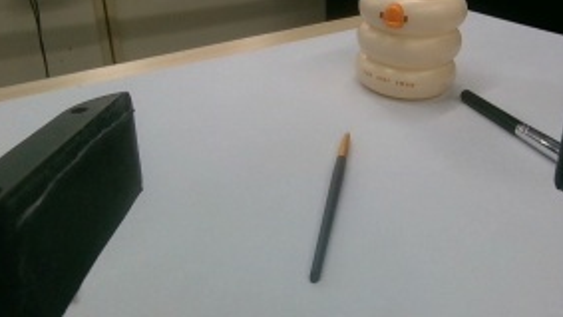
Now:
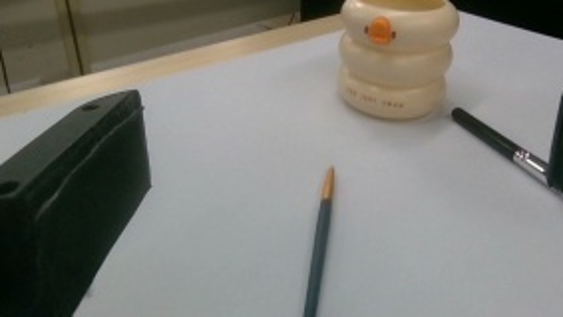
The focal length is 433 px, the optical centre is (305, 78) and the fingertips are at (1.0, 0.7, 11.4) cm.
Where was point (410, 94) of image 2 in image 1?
[422, 76]
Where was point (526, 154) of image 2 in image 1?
[526, 128]
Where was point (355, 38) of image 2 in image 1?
[371, 24]
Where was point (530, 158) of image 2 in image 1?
[530, 131]
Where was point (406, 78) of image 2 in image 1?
[418, 60]
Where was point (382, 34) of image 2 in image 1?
[396, 19]
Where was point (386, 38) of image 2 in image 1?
[399, 22]
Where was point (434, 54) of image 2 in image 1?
[444, 39]
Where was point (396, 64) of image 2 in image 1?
[409, 47]
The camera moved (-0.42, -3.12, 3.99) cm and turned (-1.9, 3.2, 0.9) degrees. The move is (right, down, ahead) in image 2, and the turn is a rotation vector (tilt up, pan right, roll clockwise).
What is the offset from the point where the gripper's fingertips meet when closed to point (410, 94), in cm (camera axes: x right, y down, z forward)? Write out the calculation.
In image 1: (422, 76)
Lens distortion: small
Corrected for the turn = (422, 76) rotated by (1.9, -3.2, -0.9) degrees = (396, 60)
Disparity in y = 60 − 94 = -34 px
Pixels from centre = 60 − 78 = -18 px
Depth = (focal length × move down − pixels from centre × move ahead) / disparity = (433 × (-3.12) − (-18) × 3.99) / (-34) = (-1350.96 − (-71.82)) / (-34) = -1279.14 / (-34) = 37.6 cm
Right of the camera = (x − centre x) × depth / focal length = (410 − 305) × 37.6 / 433 = 9.1 cm
Down from the camera = (y − centre y) × depth / focal length = (94 − 78) × 37.6 / 433 = 1.4 cm
Offset = (right, down, depth) − fingertips = (9.1, 1.4, 37.6) − (1.0, 0.7, 11.4) = (8.1, 0.7, 26.2) cm
If I closed now, would that point be between the fingertips? no
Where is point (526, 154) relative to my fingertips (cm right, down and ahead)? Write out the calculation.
In image 1: (526, 128)
Lens distortion: small
Corrected for the turn = (526, 128) rotated by (1.9, -3.2, -0.9) degrees = (496, 109)
Disparity in y = 109 − 154 = -45 px
Pixels from centre = 109 − 78 = 31 px
Depth = (focal length × move down − pixels from centre × move ahead) / disparity = (433 × (-3.12) − 31 × 3.99) / (-45) = (-1350.96 − 123.69) / (-45) = -1474.65 / (-45) = 32.8 cm
Right of the camera = (x − centre x) × depth / focal length = (526 − 305) × 32.8 / 433 = 16.7 cm
Down from the camera = (y − centre y) × depth / focal length = (154 − 78) × 32.8 / 433 = 5.8 cm
Offset = (right, down, depth) − fingertips = (16.7, 5.8, 32.8) − (1.0, 0.7, 11.4) = (15.7, 5.1, 21.4) cm
If I closed now, would that point be between the fingertips? no
